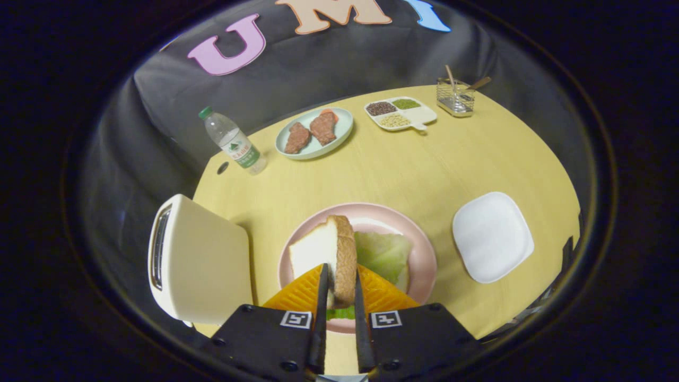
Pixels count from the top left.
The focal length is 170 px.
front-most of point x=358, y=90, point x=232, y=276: point x=232, y=276
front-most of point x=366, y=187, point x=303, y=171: point x=366, y=187
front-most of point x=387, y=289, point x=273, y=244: point x=387, y=289
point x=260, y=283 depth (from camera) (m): 0.242
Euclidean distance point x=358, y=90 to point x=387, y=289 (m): 0.747
